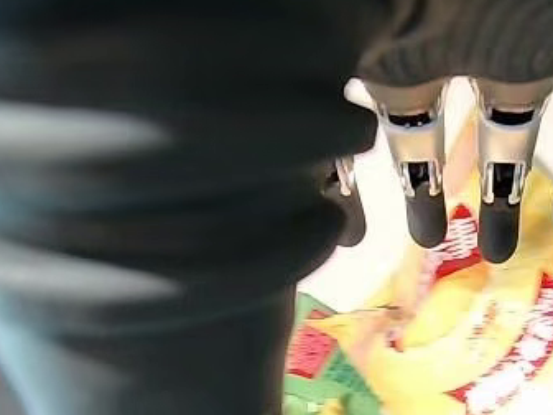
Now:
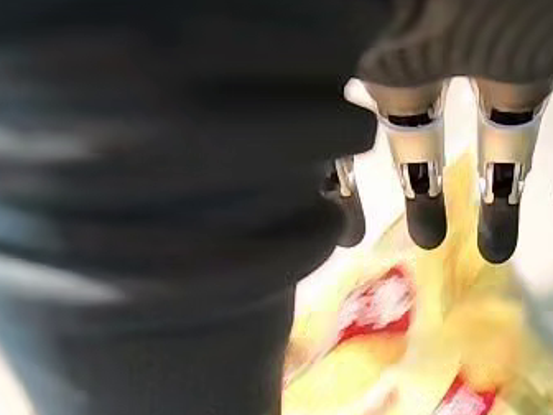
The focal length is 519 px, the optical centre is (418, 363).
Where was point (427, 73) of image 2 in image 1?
on the gripper
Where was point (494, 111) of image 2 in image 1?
on the gripper
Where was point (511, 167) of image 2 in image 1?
on the gripper
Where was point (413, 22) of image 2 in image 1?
on the gripper
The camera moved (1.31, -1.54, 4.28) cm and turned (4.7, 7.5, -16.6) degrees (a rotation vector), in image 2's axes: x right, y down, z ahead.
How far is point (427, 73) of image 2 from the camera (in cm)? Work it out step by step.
In image 1: it moves with the camera, so can't triangulate
Estimated depth ~ 7.8 cm
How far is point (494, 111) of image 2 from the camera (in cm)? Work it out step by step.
In image 1: it moves with the camera, so can't triangulate
Estimated depth ~ 13.4 cm
